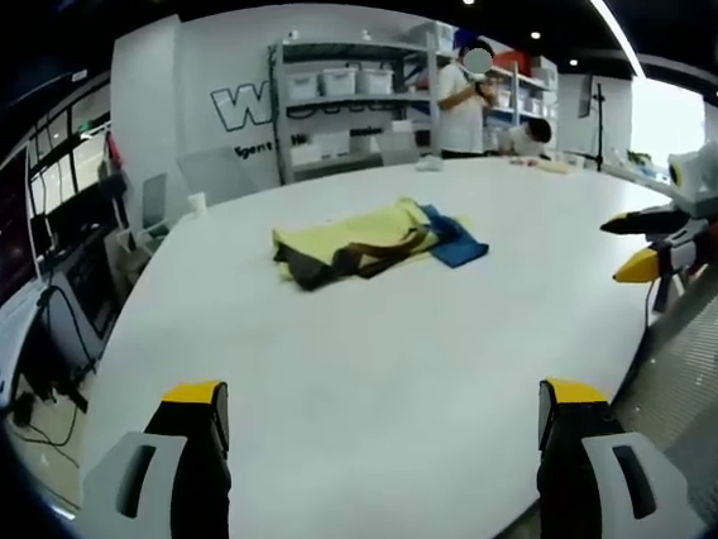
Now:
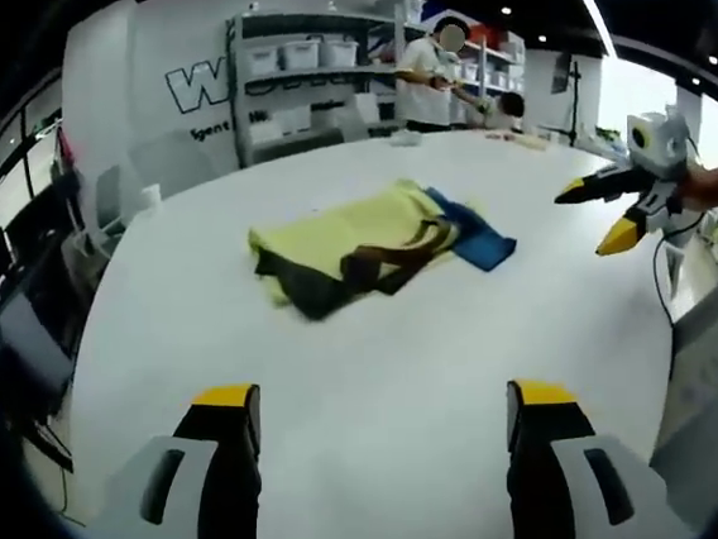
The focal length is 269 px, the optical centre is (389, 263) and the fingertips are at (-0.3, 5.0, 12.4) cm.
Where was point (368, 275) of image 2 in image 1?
[351, 263]
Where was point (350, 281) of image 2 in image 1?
[337, 267]
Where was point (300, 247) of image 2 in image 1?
[307, 242]
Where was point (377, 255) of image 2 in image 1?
[361, 250]
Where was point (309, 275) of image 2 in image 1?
[309, 261]
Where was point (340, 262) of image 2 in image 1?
[333, 253]
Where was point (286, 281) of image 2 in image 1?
[292, 265]
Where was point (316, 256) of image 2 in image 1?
[318, 249]
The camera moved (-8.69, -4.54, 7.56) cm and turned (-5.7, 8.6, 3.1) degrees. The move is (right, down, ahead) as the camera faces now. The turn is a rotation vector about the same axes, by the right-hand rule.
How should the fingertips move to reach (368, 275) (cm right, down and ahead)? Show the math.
Same point in image 1: (351, 263)
Lens distortion: small
Without the rotation = (351, 263) rotated by (5.7, -8.6, -3.1) degrees = (308, 239)
Disparity in x = 308 - 368 = -60 px
Pixels from centre = 308 - 389 = -81 px
Depth = (focal length * move right - pixels from centre * move ahead) / disparity = (269 * (-8.69) - (-81) * 7.56) / (-60) = (-2337.61 - (-612.36)) / (-60) = -1725.25 / (-60) = 28.8 cm
Right of the camera = (x - centre x) * depth / focal length = (368 - 389) * 28.8 / 269 = -2.2 cm
Down from the camera = (y - centre y) * depth / focal length = (275 - 263) * 28.8 / 269 = 1.3 cm
Offset = (right, down, depth) - fingertips = (-2.2, 1.3, 28.8) - (-0.3, 5.0, 12.4) = (-1.9, -3.7, 16.4) cm
Would closing now pinch that exact spot? no
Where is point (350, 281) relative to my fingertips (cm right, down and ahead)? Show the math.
Same point in image 1: (337, 267)
Lens distortion: small
Without the rotation = (337, 267) rotated by (5.7, -8.6, -3.1) degrees = (293, 244)
Disparity in x = 293 - 350 = -57 px
Pixels from centre = 293 - 389 = -96 px
Depth = (focal length * move right - pixels from centre * move ahead) / disparity = (269 * (-8.69) - (-96) * 7.56) / (-57) = (-2337.61 - (-725.76)) / (-57) = -1611.85 / (-57) = 28.3 cm
Right of the camera = (x - centre x) * depth / focal length = (350 - 389) * 28.3 / 269 = -4.1 cm
Down from the camera = (y - centre y) * depth / focal length = (281 - 263) * 28.3 / 269 = 1.9 cm
Offset = (right, down, depth) - fingertips = (-4.1, 1.9, 28.3) - (-0.3, 5.0, 12.4) = (-3.8, -3.1, 15.9) cm
Would closing now pinch that exact spot? no
